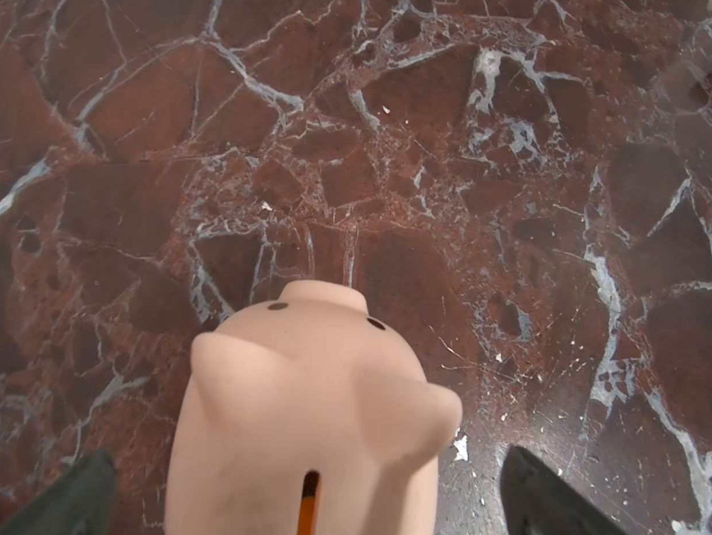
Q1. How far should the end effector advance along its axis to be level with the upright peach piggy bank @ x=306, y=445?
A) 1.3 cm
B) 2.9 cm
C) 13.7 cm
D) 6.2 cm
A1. A

